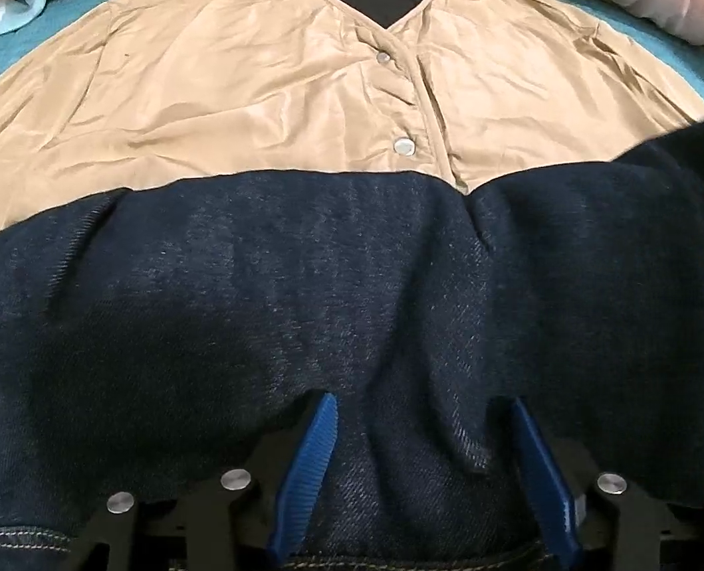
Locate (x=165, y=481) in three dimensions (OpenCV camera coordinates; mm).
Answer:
(-59, 57, 105)

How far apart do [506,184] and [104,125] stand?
21.2 centimetres

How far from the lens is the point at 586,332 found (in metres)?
0.117

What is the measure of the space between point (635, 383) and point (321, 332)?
0.335 ft

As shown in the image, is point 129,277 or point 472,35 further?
point 472,35

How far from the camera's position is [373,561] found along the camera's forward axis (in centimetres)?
9.3

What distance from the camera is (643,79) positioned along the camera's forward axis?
0.242 metres

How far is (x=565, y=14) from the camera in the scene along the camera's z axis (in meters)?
0.272

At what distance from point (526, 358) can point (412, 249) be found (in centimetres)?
5.3

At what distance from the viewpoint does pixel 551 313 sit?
123mm

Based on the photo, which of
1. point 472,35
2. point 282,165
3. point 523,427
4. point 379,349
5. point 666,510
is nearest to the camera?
point 666,510

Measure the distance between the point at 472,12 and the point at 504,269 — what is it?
24.9 cm

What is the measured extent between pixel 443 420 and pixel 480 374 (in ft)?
0.060

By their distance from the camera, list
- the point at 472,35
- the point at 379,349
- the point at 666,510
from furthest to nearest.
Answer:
1. the point at 472,35
2. the point at 379,349
3. the point at 666,510

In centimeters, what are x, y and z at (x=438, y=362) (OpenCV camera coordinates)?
(2.5, 2.2, 11.6)

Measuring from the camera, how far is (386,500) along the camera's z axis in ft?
0.338

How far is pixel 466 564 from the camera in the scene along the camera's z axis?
0.090 metres

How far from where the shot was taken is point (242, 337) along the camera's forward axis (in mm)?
120

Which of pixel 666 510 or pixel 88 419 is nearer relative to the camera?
pixel 666 510

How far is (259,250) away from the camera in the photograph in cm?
13.3

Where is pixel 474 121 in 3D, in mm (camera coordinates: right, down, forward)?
(65, -92, 208)

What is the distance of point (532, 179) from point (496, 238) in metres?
0.038

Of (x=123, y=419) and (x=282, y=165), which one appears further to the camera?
(x=282, y=165)
